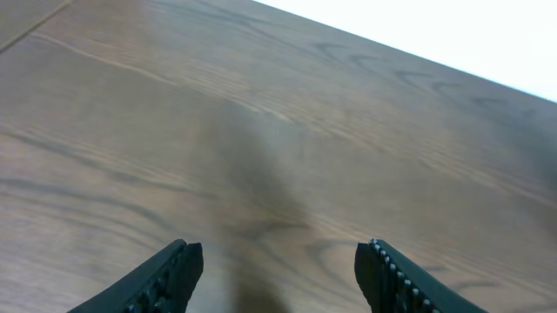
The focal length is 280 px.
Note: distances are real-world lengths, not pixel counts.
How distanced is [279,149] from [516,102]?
2.099 feet

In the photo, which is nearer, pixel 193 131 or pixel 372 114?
pixel 193 131

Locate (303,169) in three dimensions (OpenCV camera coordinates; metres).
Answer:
(0.037, 0.021, 0.472)

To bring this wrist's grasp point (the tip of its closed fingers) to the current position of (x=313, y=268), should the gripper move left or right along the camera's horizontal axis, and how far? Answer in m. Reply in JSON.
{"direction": "right", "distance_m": 0.046}

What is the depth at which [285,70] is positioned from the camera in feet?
1.95

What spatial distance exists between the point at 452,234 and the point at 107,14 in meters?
0.78

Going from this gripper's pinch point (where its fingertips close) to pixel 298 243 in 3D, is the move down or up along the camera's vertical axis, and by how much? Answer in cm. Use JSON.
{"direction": "down", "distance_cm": 9.1}

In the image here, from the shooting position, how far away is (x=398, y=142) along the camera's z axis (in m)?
0.55

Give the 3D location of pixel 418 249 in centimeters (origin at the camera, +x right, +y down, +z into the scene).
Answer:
(21.2, 14.4, 43.3)

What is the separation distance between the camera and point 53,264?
33.2cm

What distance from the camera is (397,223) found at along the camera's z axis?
45.1cm

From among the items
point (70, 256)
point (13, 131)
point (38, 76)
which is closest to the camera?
point (70, 256)

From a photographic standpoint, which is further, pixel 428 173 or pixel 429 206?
pixel 428 173

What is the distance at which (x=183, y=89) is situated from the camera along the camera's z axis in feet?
1.68

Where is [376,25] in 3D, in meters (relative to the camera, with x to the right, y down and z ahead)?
(0.234, -0.321, 0.688)

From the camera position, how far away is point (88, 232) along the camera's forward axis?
35.8 cm

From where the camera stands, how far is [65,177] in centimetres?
38.8

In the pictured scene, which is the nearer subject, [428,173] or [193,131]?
[193,131]

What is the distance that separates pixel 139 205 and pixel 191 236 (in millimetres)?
86

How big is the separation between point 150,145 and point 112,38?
27.0cm

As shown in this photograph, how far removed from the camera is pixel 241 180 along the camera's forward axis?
17.27 inches

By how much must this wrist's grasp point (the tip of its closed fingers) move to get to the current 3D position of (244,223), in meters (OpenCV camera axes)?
(-0.051, 0.062, 0.308)

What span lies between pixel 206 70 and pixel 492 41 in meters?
0.65

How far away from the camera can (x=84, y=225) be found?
1.184 ft

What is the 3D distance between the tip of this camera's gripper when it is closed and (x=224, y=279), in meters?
0.30

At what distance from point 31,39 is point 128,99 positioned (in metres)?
0.23

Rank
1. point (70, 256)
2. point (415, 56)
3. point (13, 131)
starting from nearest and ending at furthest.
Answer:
1. point (70, 256)
2. point (13, 131)
3. point (415, 56)
